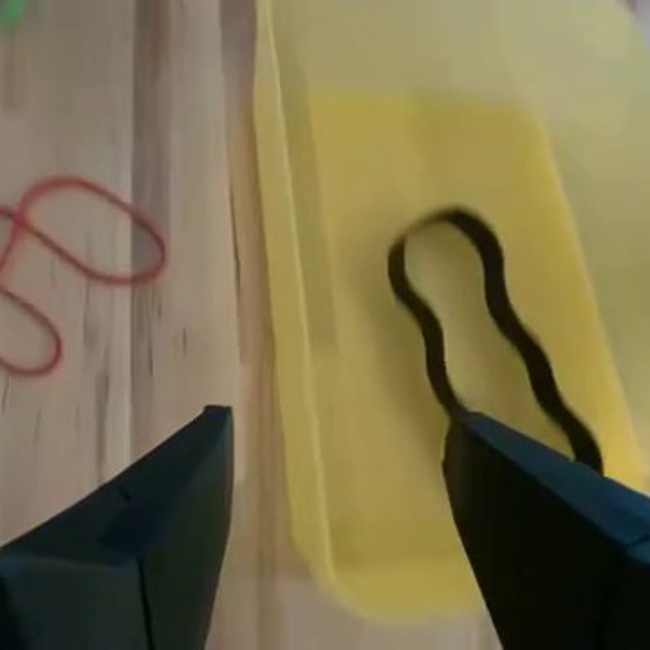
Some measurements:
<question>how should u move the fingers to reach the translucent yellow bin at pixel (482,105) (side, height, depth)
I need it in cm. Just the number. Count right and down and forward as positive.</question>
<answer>(+9.5, -5.6, +25.2)</answer>
